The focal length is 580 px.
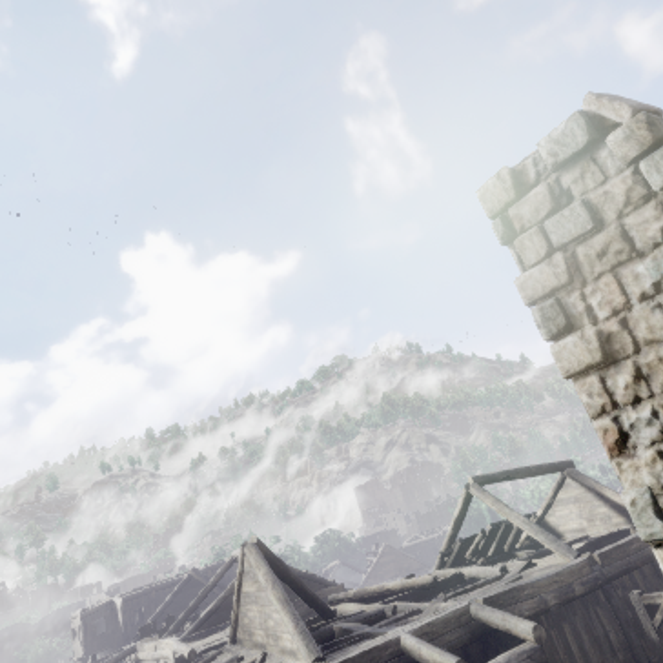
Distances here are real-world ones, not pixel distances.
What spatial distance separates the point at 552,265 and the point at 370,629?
15.5 meters

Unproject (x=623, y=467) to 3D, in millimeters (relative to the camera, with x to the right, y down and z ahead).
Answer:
(2891, 1275, 6026)

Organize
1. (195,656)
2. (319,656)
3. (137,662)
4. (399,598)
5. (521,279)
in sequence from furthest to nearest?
1. (137,662)
2. (195,656)
3. (399,598)
4. (319,656)
5. (521,279)

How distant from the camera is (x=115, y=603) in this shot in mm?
46542

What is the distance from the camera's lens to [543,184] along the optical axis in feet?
20.6

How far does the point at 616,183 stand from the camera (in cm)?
573

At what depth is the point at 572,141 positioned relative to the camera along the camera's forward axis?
594cm

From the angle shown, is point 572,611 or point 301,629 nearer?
point 301,629

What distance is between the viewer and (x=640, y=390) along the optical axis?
5807 millimetres

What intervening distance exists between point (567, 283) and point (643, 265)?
0.80 m

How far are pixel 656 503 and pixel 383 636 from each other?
12.6 m

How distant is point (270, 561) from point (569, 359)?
660 inches

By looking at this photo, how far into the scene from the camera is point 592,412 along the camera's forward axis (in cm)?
621

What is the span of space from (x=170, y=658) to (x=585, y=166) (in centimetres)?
3040

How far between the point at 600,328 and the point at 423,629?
1309cm

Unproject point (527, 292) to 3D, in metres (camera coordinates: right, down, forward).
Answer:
(2.22, -0.50, 6.62)

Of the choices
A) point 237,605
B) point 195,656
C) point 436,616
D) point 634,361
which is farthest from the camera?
point 195,656

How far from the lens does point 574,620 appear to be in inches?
722

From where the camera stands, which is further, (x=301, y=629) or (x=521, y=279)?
(x=301, y=629)

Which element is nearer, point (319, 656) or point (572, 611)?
point (319, 656)

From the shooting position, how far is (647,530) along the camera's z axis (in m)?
5.88

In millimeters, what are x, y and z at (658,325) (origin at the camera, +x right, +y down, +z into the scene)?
(3105, -111, 5595)

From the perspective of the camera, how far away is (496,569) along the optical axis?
75.8ft
